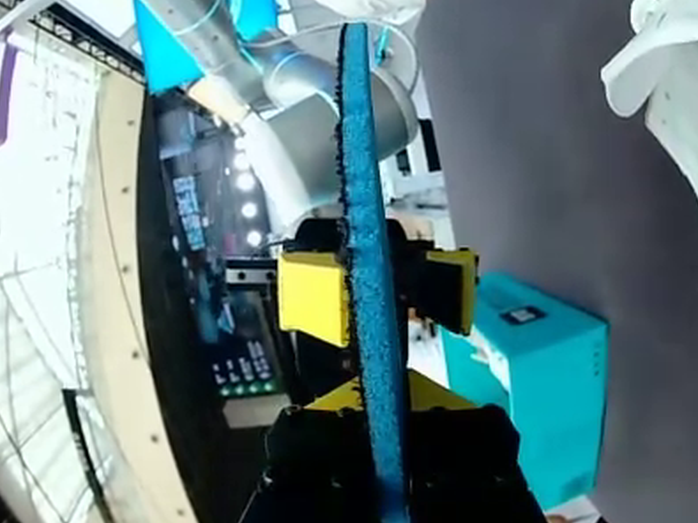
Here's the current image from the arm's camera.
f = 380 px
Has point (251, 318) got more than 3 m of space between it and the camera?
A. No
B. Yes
B. Yes
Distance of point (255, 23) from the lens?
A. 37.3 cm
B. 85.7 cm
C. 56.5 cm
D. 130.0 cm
D. 130.0 cm
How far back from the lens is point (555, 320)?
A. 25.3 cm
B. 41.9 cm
B. 41.9 cm
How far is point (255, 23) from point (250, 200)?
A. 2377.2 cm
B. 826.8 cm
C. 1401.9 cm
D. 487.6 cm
D. 487.6 cm
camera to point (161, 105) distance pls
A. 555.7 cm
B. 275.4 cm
A. 555.7 cm
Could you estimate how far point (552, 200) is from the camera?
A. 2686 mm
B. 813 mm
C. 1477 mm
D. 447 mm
D. 447 mm
